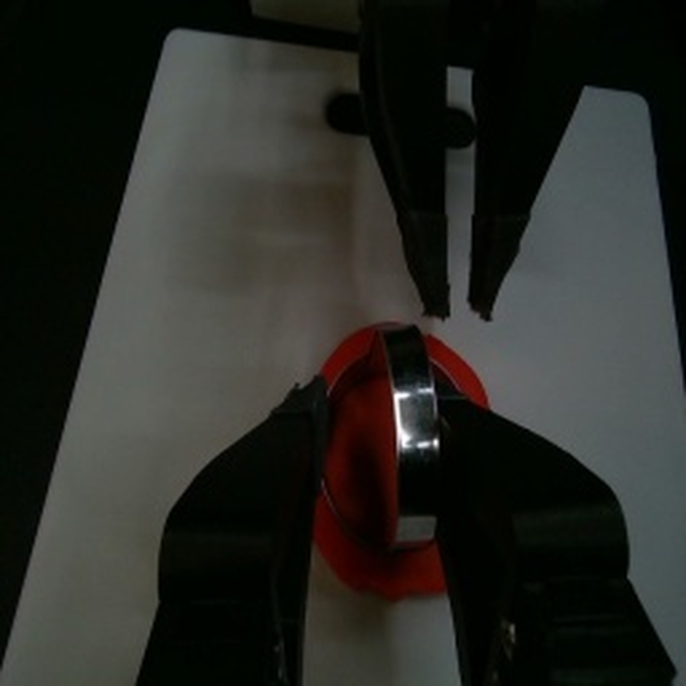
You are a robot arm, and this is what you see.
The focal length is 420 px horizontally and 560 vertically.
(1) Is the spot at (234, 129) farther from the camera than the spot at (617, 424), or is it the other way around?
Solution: The spot at (234, 129)
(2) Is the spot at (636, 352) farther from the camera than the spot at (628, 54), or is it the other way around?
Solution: The spot at (628, 54)
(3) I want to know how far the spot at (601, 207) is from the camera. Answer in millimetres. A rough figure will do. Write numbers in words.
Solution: Two hundred eighteen millimetres
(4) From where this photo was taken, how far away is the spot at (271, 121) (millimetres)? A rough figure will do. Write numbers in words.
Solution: Two hundred twenty-seven millimetres
